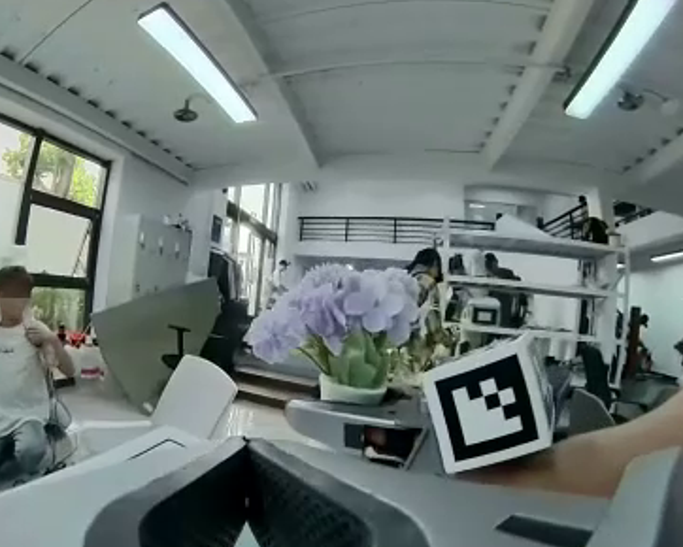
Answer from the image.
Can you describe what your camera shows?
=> A bright indoor workspace with a pot of flowers, a cube bearing a black-and-white marker near someone's arm, a person sitting on the left, and shelves and a railed upper level in the background.
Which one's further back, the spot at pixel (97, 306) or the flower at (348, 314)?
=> The spot at pixel (97, 306).
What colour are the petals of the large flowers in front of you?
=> Light purple
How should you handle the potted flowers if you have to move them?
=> Grip the pot gently and keep it upright, without squeezing the petals.
